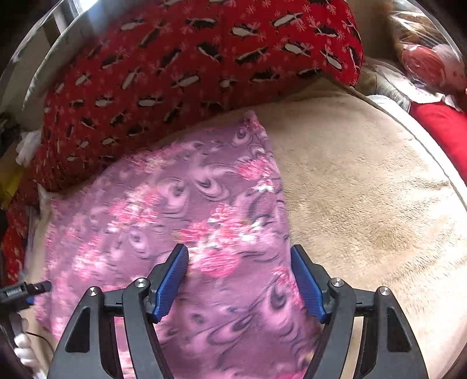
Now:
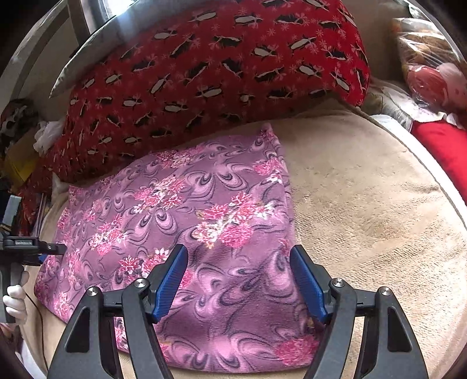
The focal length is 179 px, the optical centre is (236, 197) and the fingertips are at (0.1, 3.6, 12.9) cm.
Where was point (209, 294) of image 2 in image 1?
[195, 330]
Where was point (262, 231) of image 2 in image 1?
[251, 260]
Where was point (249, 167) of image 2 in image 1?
[230, 168]
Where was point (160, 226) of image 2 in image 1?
[134, 248]
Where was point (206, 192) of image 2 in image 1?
[181, 206]
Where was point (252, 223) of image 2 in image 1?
[238, 248]
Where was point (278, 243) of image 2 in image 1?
[272, 275]
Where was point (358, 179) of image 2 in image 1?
[362, 175]
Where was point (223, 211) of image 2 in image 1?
[201, 229]
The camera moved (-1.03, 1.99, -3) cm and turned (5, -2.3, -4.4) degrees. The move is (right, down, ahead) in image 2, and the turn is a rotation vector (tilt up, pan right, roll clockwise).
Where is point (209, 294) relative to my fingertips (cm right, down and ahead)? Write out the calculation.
Match in image 1: (195, 330)
Lens distortion: too large to triangulate
Estimated depth ≈ 11.0 cm
Right of the camera ≈ -1.9 cm
Down from the camera ≈ 6.7 cm
Offset = (right, down, depth) - fingertips = (-1.9, 6.7, 11.0) - (0.1, 3.6, 12.9) = (-2.0, 3.1, -1.9) cm
Between the fingers? no
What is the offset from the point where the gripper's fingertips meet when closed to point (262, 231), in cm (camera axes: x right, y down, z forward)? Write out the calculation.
Match in image 1: (251, 260)
Lens distortion: small
Corrected for the turn = (251, 260) rotated by (-5, 2.3, 4.4) degrees = (253, 280)
Shift in y = 280 - 231 = 49 px
Pixels from centre = 280 - 197 = 83 px
Depth = (focal length · move down - pixels from centre · move ahead) / shift = (179 · 1.99 - 83 · (-3)) / 49 = (356.21 - (-249)) / 49 = 605.21 / 49 = 12.4 cm
Right of the camera = (x - centre x) · depth / focal length = (262 - 236) · 12.4 / 179 = 1.8 cm
Down from the camera = (y - centre y) · depth / focal length = (231 - 197) · 12.4 / 179 = 2.4 cm
Offset = (right, down, depth) - fingertips = (1.8, 2.4, 12.4) - (0.1, 3.6, 12.9) = (1.7, -1.2, -0.5) cm
Between the fingers? maybe
